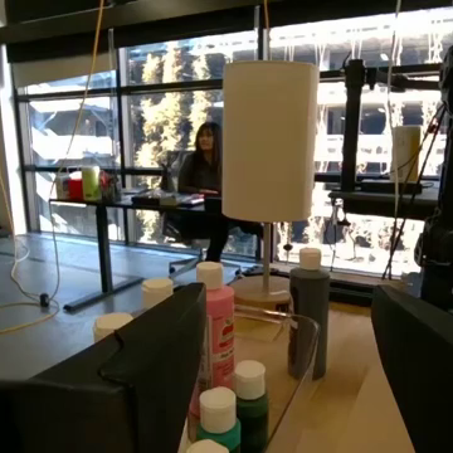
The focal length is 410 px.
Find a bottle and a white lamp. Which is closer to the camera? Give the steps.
Bottle: at (310, 283), depth: about 48.5 cm
White lamp: at (269, 87), depth: about 60.7 cm
Comparison: 48.5 < 60.7
Closer to the camera: bottle
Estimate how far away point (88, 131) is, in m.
4.151
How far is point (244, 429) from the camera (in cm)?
33.3
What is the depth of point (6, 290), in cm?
312.6
